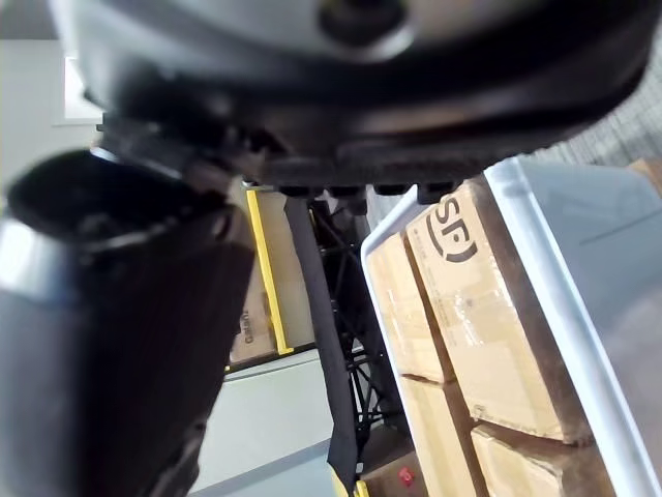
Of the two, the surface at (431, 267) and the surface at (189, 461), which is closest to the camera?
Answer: surface at (189, 461)
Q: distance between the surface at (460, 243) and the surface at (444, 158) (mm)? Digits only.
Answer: 300
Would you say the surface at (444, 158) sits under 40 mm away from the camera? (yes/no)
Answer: No.
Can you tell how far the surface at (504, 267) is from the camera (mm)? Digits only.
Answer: 291
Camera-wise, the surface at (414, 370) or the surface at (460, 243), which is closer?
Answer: surface at (460, 243)
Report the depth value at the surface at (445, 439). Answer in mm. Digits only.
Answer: 445
